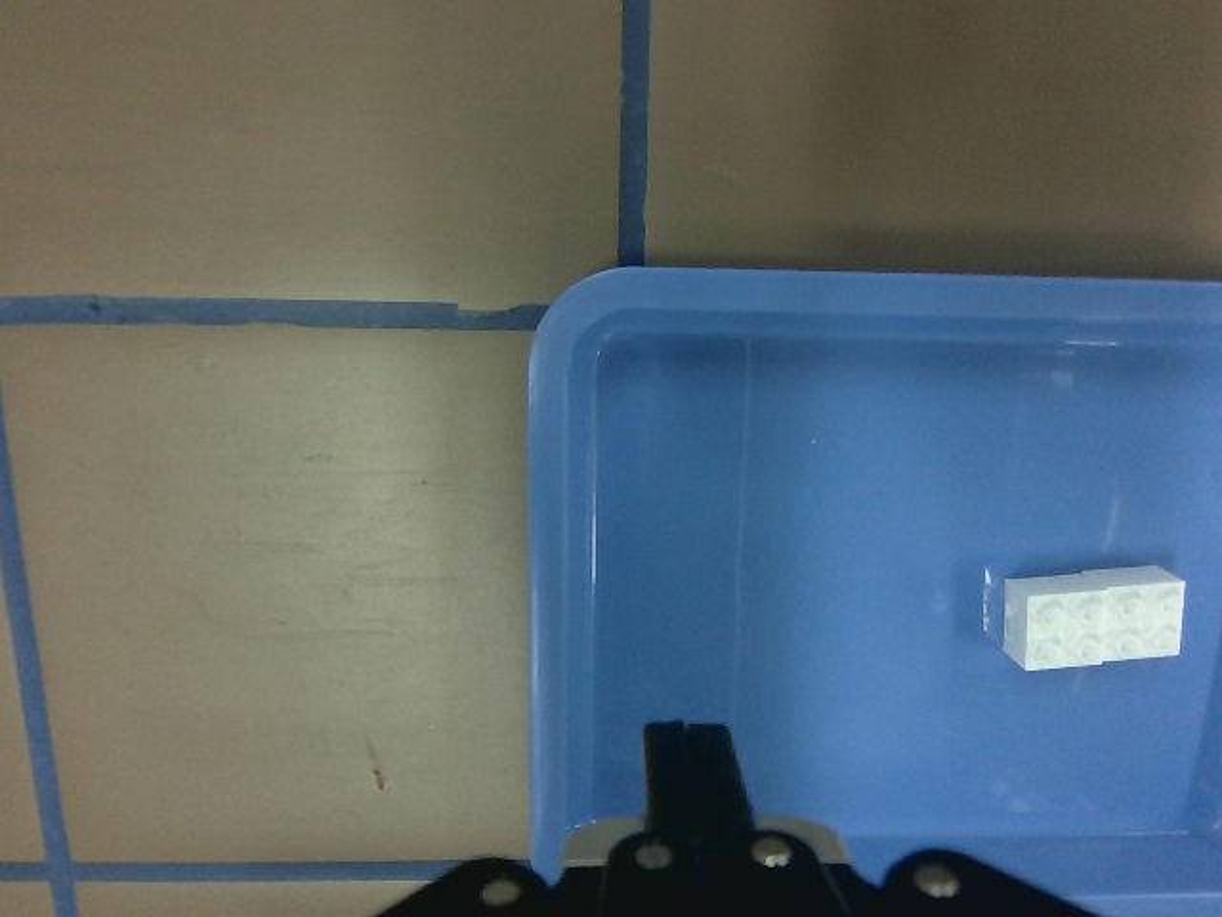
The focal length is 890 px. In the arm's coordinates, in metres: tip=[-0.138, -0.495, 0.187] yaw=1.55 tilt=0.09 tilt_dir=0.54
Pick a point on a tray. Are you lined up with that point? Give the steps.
Tray: at (799, 472)
Going straight down, the gripper lands at: (627, 517)
Offset right in the image: about 0.068 m
Offset up in the image: about 0.016 m
Image right, in the arm's axes = (cos(yaw), sin(yaw)) = (cos(1.55), sin(1.55)) = (0.021, 1.000)
Image up, in the arm's axes = (-sin(yaw), cos(yaw)) = (-1.000, 0.021)
Move = offset right * image right + offset up * image up = 0.068 * (0.021, 1.000) + 0.016 * (-1.000, 0.021) = (-0.015, 0.068) m
Goal = tip + move = (-0.138, -0.495) + (-0.015, 0.068) = (-0.153, -0.427) m
Distance to move = sqrt((-0.015)^2 + 0.068^2) = 0.070 m
Lined up (within 0.02 m)? 0.070 >= 0.02, so no
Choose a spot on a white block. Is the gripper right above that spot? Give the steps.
White block: at (1096, 616)
Going straight down, the gripper lands at: (627, 517)
Offset right in the image: about 0.183 m
Offset up in the image: about -0.041 m
Image right, in the arm's axes = (cos(yaw), sin(yaw)) = (cos(1.55), sin(1.55)) = (0.021, 1.000)
Image up, in the arm's axes = (-sin(yaw), cos(yaw)) = (-1.000, 0.021)
Move = offset right * image right + offset up * image up = 0.183 * (0.021, 1.000) + (-0.041) * (-1.000, 0.021) = (0.045, 0.182) m
Goal = tip + move = (-0.138, -0.495) + (0.045, 0.182) = (-0.093, -0.313) m
Distance to move = sqrt(0.045^2 + 0.182^2) = 0.187 m
Lined up (within 0.02 m)? 0.187 >= 0.02, so no
